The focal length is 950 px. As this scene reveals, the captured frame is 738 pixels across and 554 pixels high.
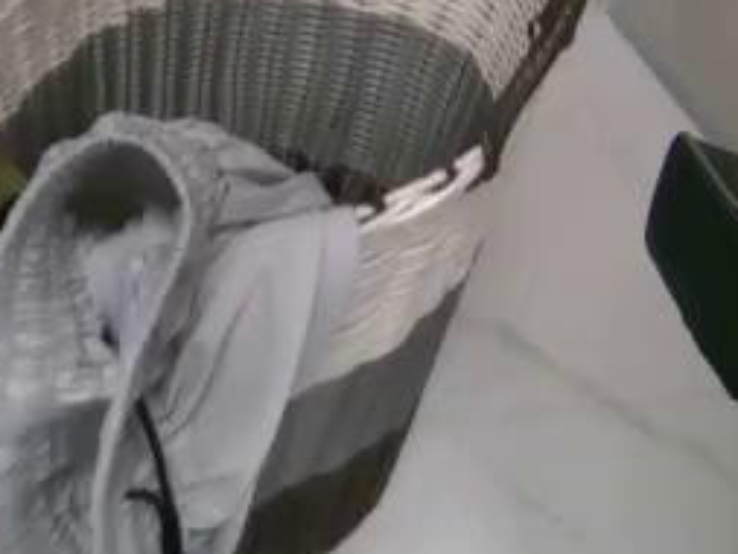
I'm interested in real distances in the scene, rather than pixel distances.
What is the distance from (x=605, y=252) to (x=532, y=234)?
80mm

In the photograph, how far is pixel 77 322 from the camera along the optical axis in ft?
1.219

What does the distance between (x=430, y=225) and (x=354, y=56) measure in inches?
15.12

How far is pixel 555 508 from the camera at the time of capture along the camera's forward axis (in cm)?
87.8

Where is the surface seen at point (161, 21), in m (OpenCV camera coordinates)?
(-0.161, -0.198, 0.709)

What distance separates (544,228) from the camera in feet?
3.545

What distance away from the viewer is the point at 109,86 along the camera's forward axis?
0.705m

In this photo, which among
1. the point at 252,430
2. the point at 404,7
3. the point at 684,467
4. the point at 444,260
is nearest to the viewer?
the point at 252,430

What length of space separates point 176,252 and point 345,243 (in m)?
0.080

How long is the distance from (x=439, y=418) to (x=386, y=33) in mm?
358

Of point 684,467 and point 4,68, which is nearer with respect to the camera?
point 4,68

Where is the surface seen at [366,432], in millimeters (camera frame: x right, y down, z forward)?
(-4, 100, 631)

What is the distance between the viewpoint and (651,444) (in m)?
0.940

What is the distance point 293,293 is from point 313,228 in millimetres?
28

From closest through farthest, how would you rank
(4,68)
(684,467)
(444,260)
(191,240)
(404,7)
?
(191,240) < (444,260) < (4,68) < (404,7) < (684,467)

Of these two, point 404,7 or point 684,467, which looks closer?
point 404,7

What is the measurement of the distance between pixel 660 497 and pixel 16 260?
713mm

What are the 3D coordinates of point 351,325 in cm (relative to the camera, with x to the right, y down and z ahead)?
(-1.0, 2.3, 46.4)

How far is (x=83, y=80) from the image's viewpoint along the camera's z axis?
0.671 metres

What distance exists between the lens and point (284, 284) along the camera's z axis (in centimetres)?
38.6

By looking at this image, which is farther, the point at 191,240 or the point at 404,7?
the point at 404,7

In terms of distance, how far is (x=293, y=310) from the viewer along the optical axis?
0.391 m

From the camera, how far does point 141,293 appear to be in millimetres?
355
